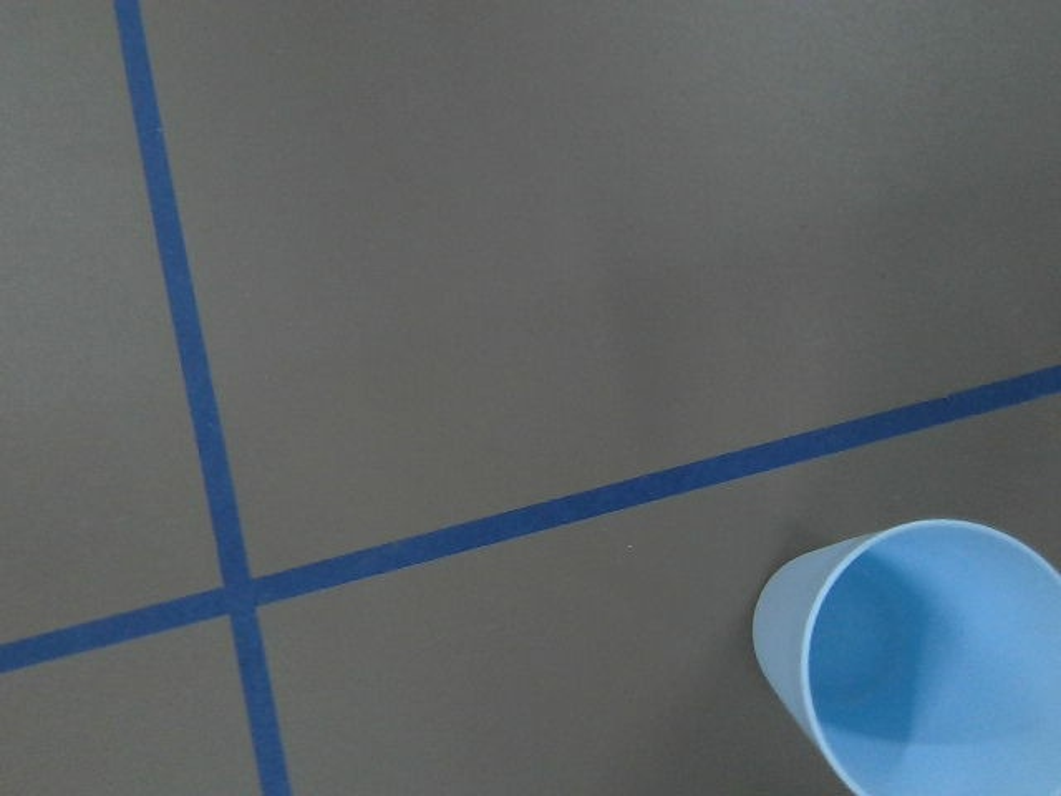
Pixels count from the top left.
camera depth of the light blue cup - 26.4 cm
